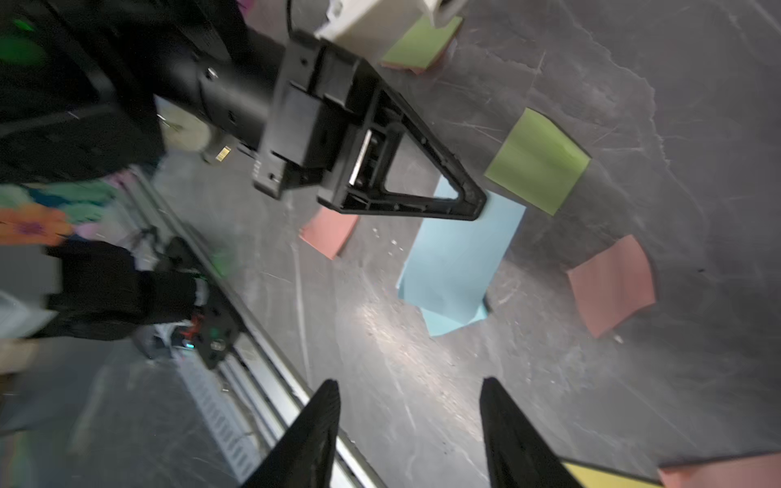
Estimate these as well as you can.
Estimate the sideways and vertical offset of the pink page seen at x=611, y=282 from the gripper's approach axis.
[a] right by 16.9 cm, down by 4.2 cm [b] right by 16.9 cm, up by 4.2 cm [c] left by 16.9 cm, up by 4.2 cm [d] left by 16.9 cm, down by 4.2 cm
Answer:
[a] right by 16.9 cm, down by 4.2 cm
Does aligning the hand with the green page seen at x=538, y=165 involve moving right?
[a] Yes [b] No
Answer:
[a] Yes
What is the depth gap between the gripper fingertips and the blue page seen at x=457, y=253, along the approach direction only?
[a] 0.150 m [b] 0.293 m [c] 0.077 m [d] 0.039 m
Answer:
[c] 0.077 m
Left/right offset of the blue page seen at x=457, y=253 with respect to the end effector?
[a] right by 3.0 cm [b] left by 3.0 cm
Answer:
[a] right by 3.0 cm
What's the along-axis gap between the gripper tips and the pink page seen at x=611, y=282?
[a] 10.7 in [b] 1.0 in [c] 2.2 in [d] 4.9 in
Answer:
[d] 4.9 in
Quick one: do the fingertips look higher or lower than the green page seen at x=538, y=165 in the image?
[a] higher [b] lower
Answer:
[b] lower
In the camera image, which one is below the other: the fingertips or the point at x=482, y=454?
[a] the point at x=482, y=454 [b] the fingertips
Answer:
[a] the point at x=482, y=454
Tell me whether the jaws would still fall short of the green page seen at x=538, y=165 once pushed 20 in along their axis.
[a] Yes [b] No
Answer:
[b] No
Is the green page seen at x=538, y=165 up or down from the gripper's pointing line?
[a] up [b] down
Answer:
[a] up
